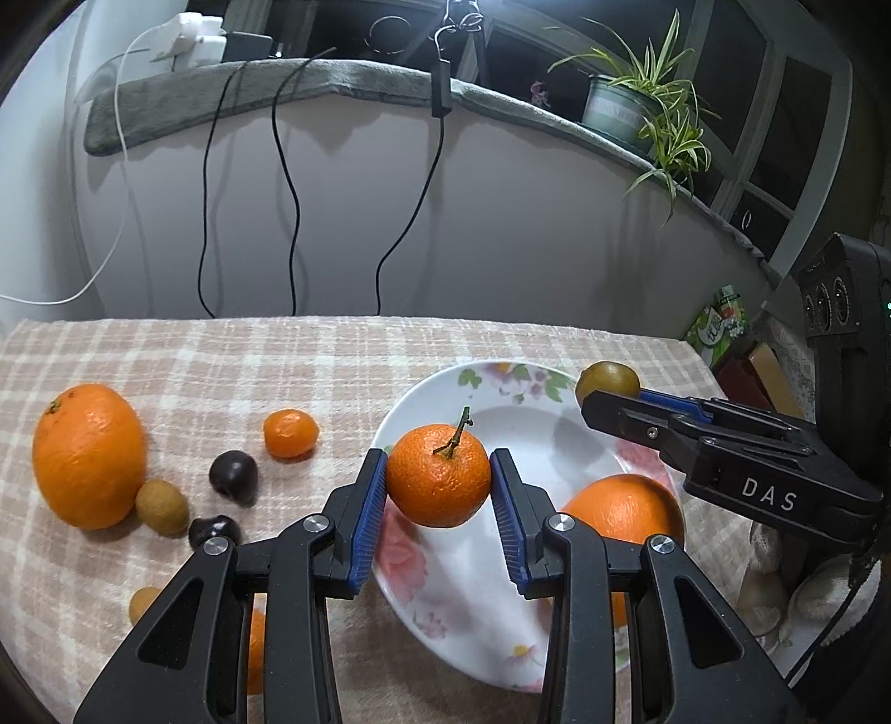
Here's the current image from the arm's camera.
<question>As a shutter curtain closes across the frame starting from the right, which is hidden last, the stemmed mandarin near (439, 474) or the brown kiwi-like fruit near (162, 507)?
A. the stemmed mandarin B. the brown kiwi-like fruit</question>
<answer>B. the brown kiwi-like fruit</answer>
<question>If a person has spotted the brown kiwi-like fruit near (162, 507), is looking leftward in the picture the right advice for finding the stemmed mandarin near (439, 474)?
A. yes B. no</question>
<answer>B. no</answer>
